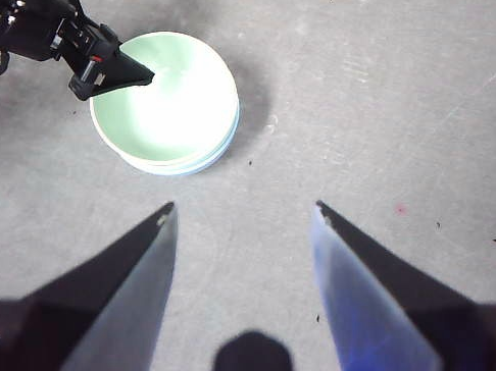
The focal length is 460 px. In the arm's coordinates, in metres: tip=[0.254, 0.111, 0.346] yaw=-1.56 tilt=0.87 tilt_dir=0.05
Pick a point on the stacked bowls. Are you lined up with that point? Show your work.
Stacked bowls: pixel (171, 96)
Going straight down, the gripper lands at: (260, 325)
Offset right in the image ≈ -0.094 m
Offset up in the image ≈ 0.225 m
Image right, in the arm's axes = (cos(yaw), sin(yaw)) = (cos(-1.56), sin(-1.56)) = (0.011, -1.000)
Image up, in the arm's axes = (-sin(yaw), cos(yaw)) = (1.000, 0.011)
Move = offset right · image right + offset up · image up = -0.094 · (0.011, -1.000) + 0.225 · (1.000, 0.011) = (0.224, 0.096) m
Target = tip + move = (0.254, 0.111) + (0.224, 0.096) = (0.478, 0.207) m
Length of the move = √(0.224² + 0.096²) = 0.244 m
Lined up (within 0.02 m)? 0.244 ≥ 0.02, so no
